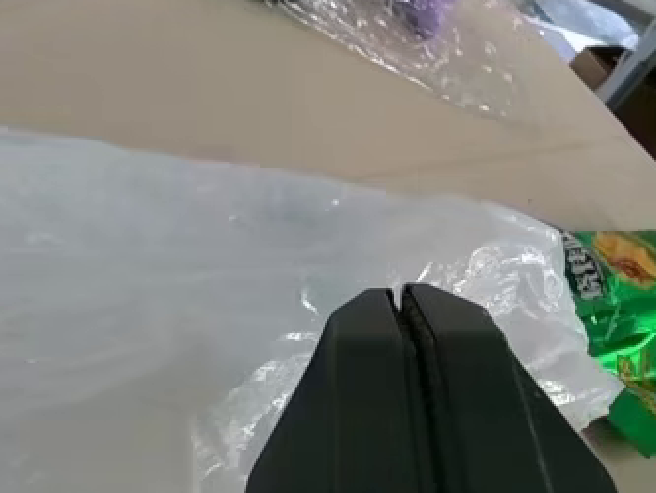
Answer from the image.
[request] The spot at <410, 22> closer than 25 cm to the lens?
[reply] no
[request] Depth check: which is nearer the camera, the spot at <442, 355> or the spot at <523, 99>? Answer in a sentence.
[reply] In this photo, of the spot at <442, 355> and the spot at <523, 99>, the one closer to the camera is the spot at <442, 355>.
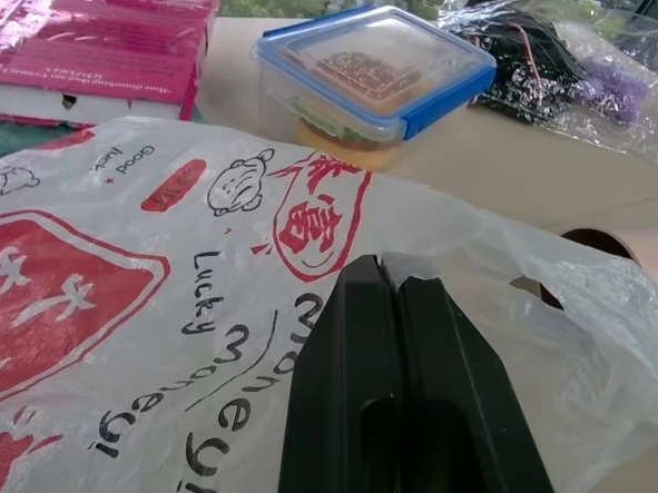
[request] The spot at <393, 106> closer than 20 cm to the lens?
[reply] no
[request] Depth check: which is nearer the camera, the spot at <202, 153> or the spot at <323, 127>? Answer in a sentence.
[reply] In this photo, of the spot at <202, 153> and the spot at <323, 127>, the one closer to the camera is the spot at <202, 153>.
